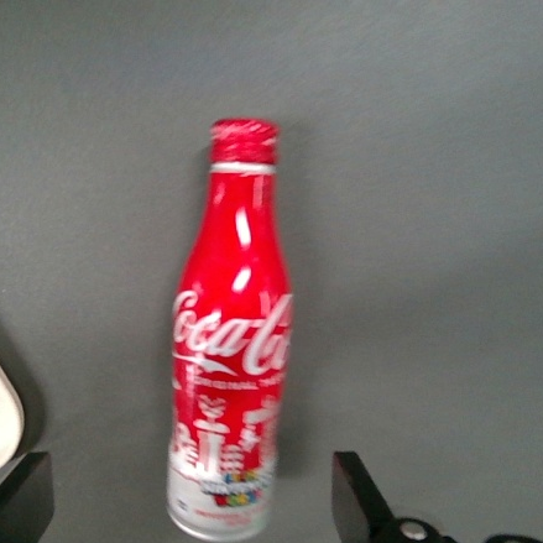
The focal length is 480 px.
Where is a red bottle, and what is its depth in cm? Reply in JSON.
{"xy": [231, 306], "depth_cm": 19.2}
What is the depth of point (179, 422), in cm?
21.4
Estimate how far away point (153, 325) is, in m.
0.25
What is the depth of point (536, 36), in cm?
21.8
